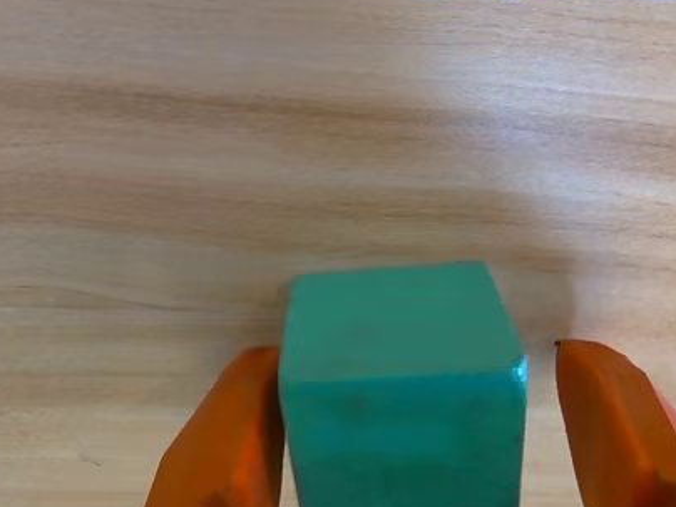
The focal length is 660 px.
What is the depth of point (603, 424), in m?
0.114
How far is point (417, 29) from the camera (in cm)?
11.5
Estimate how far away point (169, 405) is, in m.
0.153
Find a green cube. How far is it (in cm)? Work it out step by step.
Position in the image: (402, 387)
Edges: (283, 412), (526, 395)
Size in pixels = √((526 - 283)² + (412 - 395)²) = 244 px
Physical size ≈ 3.8 cm
Depth = focal length × physical size / size in pixels = 660 × 3.8 / 244 = 10.3 cm
